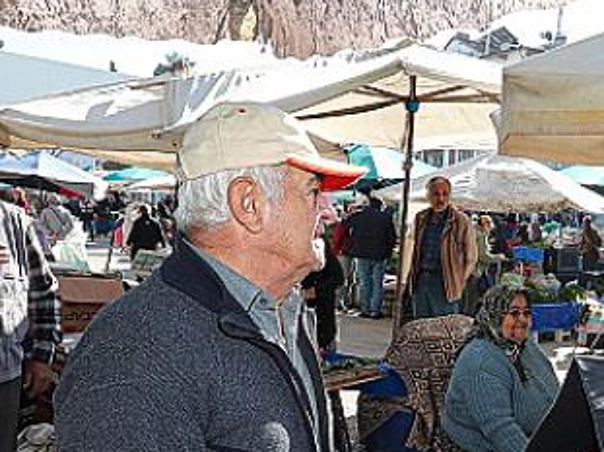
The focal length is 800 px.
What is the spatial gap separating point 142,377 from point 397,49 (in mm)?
5494

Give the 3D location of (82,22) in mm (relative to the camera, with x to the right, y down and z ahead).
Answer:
(-629, -597, 2725)

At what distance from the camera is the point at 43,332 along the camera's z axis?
14.8ft

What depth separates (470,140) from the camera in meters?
10.2

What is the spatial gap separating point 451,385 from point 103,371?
9.27 ft

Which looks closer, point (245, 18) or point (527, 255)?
point (245, 18)

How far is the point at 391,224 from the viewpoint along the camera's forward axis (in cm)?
1236

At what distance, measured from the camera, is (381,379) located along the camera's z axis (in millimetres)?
6631

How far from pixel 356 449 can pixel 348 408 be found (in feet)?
4.44

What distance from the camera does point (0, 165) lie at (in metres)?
28.6

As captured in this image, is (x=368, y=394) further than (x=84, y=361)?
Yes

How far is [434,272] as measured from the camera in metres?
8.82

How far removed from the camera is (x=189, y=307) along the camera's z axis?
1633 mm

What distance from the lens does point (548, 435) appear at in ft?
5.65

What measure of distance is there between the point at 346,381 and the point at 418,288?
343 cm

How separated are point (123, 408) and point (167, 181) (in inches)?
1110

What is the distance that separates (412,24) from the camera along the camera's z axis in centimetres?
220

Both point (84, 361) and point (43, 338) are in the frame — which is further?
point (43, 338)

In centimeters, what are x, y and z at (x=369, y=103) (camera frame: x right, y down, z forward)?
(72, -121, 829)

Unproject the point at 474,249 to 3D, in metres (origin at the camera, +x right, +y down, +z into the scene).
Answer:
(1.92, 0.25, 8.75)

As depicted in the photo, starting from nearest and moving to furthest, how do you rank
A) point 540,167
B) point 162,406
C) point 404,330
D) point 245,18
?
point 162,406 → point 245,18 → point 404,330 → point 540,167

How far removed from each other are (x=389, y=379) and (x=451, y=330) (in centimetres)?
134

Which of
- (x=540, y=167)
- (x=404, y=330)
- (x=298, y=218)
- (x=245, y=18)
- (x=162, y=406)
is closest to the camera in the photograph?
(x=162, y=406)
